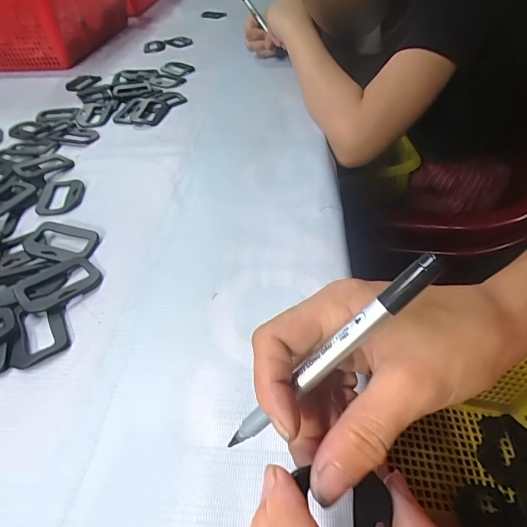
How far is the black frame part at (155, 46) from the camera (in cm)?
75.8
